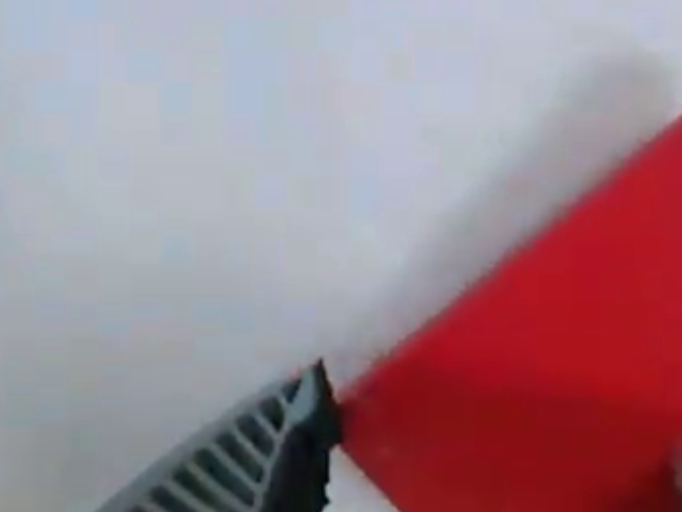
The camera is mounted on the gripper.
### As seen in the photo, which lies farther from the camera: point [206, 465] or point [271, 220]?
point [271, 220]

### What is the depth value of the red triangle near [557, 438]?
11.7 cm

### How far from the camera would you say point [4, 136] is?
12.3 cm

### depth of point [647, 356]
11.1 cm

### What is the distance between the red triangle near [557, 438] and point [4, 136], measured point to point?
8.5 cm

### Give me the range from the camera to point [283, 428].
11.0 cm

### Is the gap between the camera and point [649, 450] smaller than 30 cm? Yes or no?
yes

